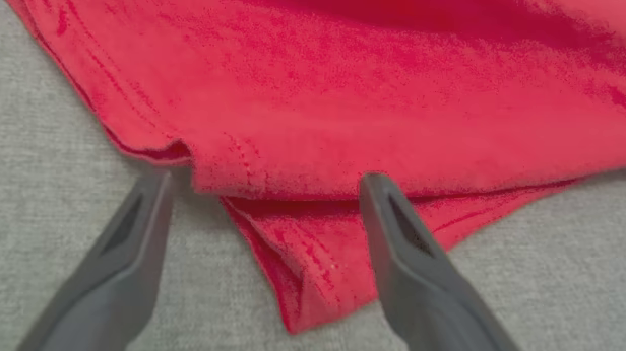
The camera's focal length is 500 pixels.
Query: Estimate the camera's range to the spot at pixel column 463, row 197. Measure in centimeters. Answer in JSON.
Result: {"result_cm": 17.7}
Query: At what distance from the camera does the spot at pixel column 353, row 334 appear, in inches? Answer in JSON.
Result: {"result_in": 5.2}
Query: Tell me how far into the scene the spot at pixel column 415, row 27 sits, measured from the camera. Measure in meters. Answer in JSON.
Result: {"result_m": 0.212}
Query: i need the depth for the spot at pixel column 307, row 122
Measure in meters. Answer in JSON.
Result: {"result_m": 0.163}
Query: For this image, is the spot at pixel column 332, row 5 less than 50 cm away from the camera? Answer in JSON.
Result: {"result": true}
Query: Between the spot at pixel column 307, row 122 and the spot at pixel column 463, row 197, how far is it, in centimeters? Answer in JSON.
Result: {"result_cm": 6.1}
